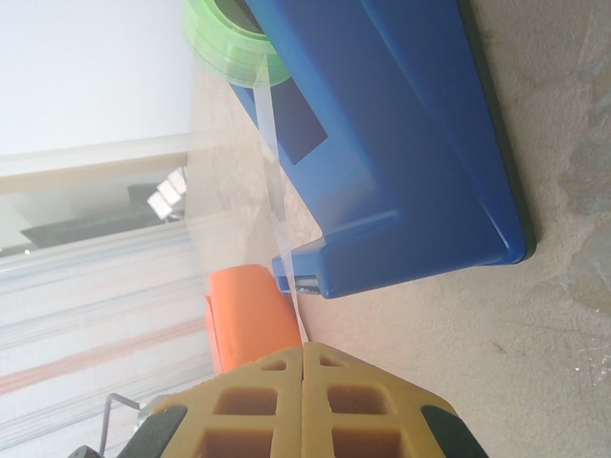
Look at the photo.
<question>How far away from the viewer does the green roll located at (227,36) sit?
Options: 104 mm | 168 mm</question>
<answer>104 mm</answer>
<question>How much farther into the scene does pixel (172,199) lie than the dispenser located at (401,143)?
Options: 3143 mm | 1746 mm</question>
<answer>3143 mm</answer>
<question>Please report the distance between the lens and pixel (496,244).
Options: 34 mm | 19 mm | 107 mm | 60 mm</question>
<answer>107 mm</answer>
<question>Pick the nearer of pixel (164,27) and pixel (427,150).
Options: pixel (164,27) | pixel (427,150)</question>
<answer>pixel (427,150)</answer>
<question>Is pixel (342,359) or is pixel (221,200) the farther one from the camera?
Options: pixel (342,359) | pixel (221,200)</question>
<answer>pixel (221,200)</answer>
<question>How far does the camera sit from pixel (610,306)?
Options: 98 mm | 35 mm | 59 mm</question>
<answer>98 mm</answer>
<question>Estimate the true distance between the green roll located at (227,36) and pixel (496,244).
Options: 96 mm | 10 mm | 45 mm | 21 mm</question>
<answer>96 mm</answer>
